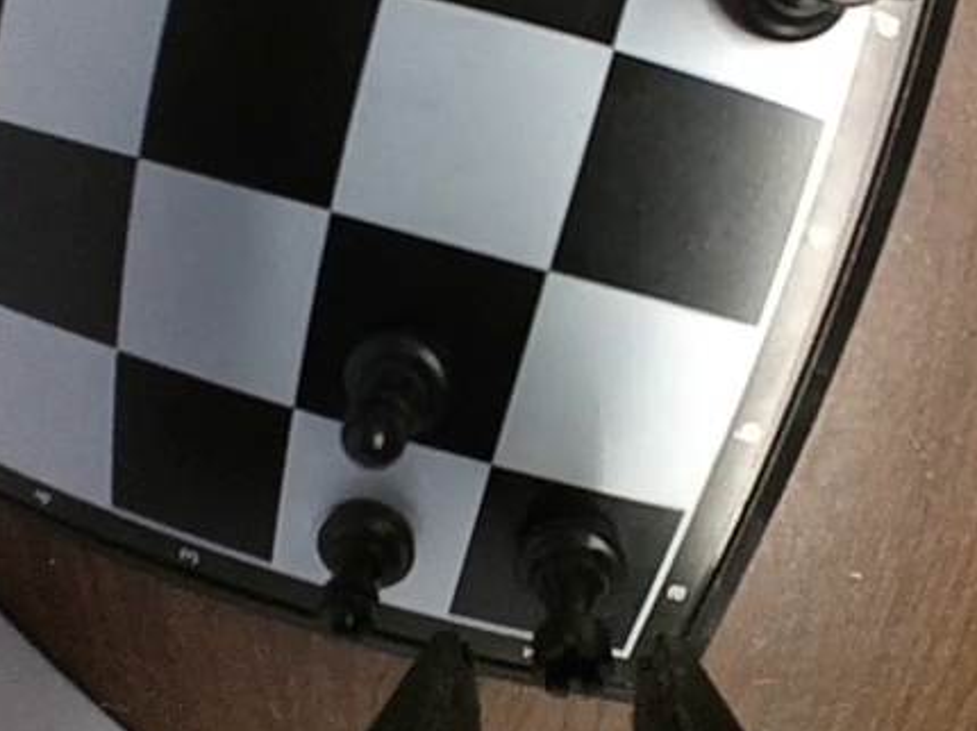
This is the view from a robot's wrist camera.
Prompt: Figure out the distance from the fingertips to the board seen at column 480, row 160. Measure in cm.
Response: 6.9 centimetres

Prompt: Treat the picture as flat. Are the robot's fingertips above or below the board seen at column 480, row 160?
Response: below

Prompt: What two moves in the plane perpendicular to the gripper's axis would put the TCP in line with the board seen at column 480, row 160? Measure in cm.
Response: 1.0 centimetres to the left; 5.8 centimetres up

